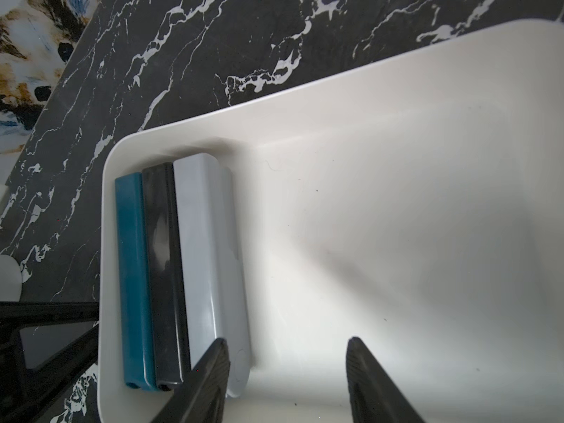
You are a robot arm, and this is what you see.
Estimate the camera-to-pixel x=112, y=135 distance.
Approximately 239 millimeters.
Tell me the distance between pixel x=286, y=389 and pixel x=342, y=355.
Approximately 44 millimeters.
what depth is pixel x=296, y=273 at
Approximately 161 millimeters.
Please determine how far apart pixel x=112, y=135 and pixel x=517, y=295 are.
Approximately 332 millimeters.
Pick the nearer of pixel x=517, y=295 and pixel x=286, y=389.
Pixel x=517, y=295.
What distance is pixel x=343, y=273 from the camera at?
Approximately 150 millimeters.
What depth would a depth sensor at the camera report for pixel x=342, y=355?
Approximately 145 millimeters.
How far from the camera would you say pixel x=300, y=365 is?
Approximately 154 millimeters.
